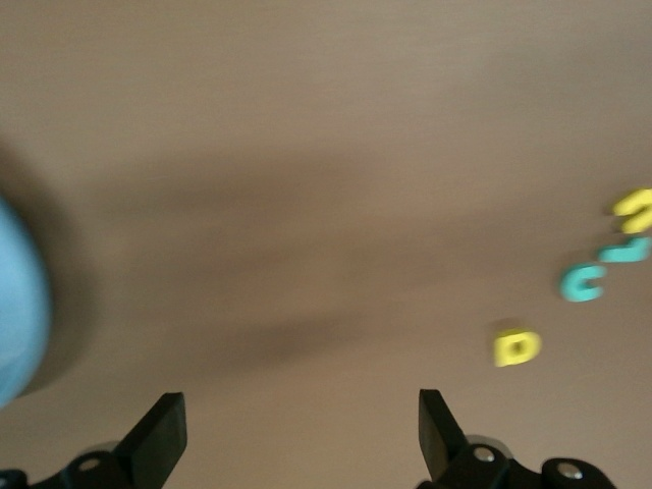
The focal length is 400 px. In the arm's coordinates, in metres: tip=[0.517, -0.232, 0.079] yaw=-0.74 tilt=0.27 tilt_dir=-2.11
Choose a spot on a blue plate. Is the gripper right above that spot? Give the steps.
Blue plate: pixel (25, 306)
Spot straight below the gripper: (304, 300)
Offset right in the picture ~ -0.157 m
Offset up in the picture ~ 0.011 m
Picture right, in the arm's axes = (cos(yaw), sin(yaw)) = (cos(-0.74), sin(-0.74)) = (0.738, -0.674)
Picture up, in the arm's axes = (-sin(yaw), cos(yaw)) = (0.674, 0.738)
Move = offset right * picture right + offset up * picture up = -0.157 * (0.738, -0.674) + 0.011 * (0.674, 0.738) = (-0.108, 0.114) m
Goal = tip + move = (0.517, -0.232) + (-0.108, 0.114) = (0.409, -0.118) m
Distance to move = sqrt((-0.108)**2 + 0.114**2) = 0.157 m
Lined up (within 0.02 m)? 0.157 >= 0.02, so no
